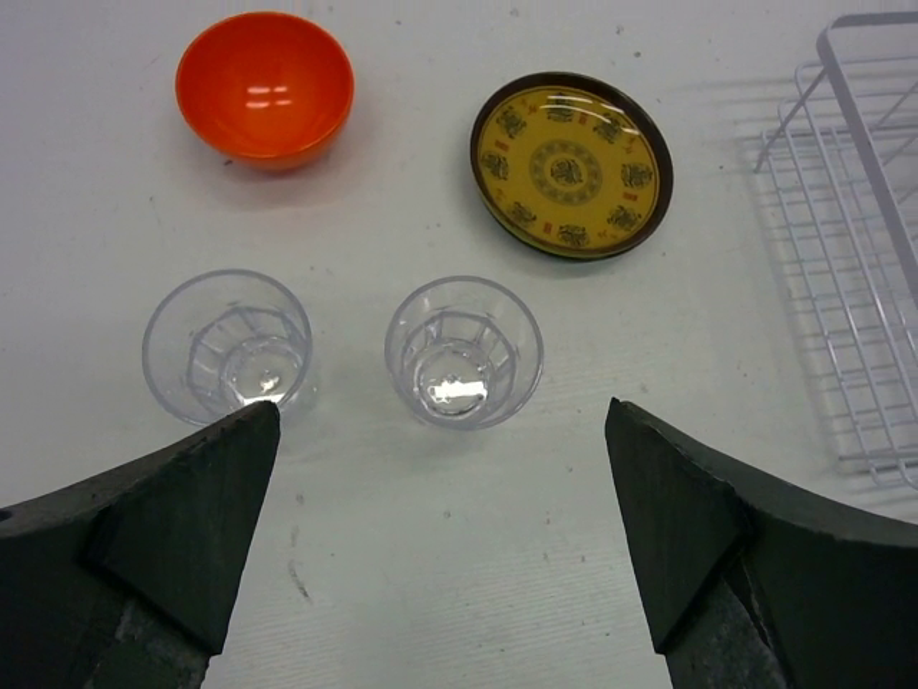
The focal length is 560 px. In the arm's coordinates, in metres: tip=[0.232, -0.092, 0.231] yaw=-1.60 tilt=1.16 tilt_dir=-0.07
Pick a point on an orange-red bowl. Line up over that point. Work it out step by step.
Orange-red bowl: pixel (266, 78)
Spot straight below the gripper: (419, 495)
Error right in the image ≈ -0.114 m
Error up in the image ≈ 0.278 m
Image right, in the arm's axes = (cos(yaw), sin(yaw)) = (cos(-1.60), sin(-1.60)) = (-0.029, -1.000)
Image up, in the arm's axes = (-sin(yaw), cos(yaw)) = (1.000, -0.029)
Move = error right × image right + error up × image up = -0.114 × (-0.029, -1.000) + 0.278 × (1.000, -0.029) = (0.281, 0.106) m
Target = tip + move = (0.232, -0.092) + (0.281, 0.106) = (0.513, 0.014) m
Length of the move = √(0.281² + 0.106²) = 0.300 m
Already lined up (within 0.02 m)? 0.300 ≥ 0.02, so no
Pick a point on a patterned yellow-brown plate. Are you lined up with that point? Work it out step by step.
Patterned yellow-brown plate: pixel (571, 164)
Spot straight below the gripper: (419, 495)
Error right in the image ≈ 0.106 m
Error up in the image ≈ 0.235 m
Image right, in the arm's axes = (cos(yaw), sin(yaw)) = (cos(-1.60), sin(-1.60)) = (-0.029, -1.000)
Image up, in the arm's axes = (-sin(yaw), cos(yaw)) = (1.000, -0.029)
Move = error right × image right + error up × image up = 0.106 × (-0.029, -1.000) + 0.235 × (1.000, -0.029) = (0.232, -0.113) m
Target = tip + move = (0.232, -0.092) + (0.232, -0.113) = (0.464, -0.205) m
Length of the move = √(0.232² + (-0.113)²) = 0.258 m
Lined up (within 0.02 m)? 0.258 ≥ 0.02, so no
